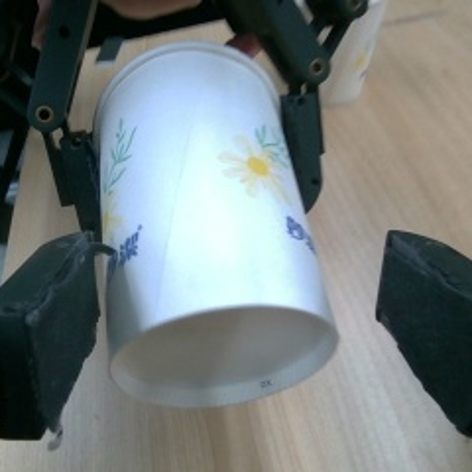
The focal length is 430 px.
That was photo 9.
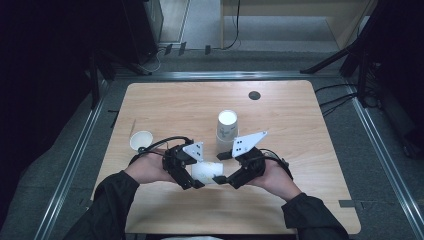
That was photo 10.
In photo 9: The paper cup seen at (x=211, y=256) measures 50 mm across.
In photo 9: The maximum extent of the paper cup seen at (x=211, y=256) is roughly 104 mm.
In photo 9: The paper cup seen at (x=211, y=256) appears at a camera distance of 91 mm.
